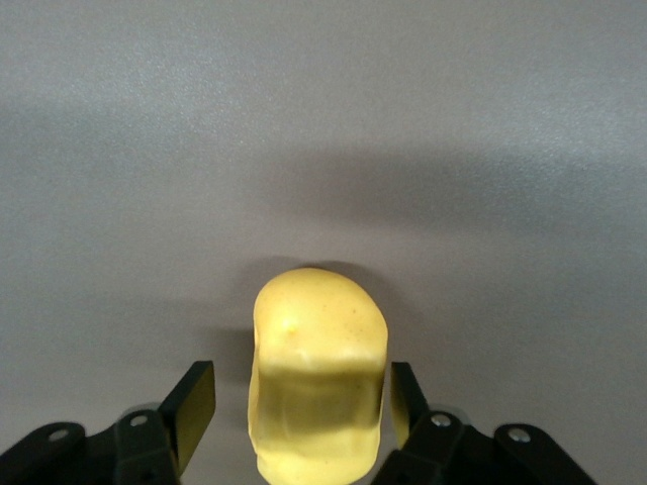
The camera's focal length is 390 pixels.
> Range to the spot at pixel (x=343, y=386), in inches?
5.2 inches
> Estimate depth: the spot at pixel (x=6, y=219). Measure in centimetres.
15.8 centimetres
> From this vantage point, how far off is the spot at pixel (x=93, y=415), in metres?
0.179 metres
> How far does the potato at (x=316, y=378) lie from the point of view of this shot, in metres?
0.130 metres
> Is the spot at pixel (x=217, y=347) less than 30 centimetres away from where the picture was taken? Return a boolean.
true
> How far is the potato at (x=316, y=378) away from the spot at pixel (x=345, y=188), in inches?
2.8 inches
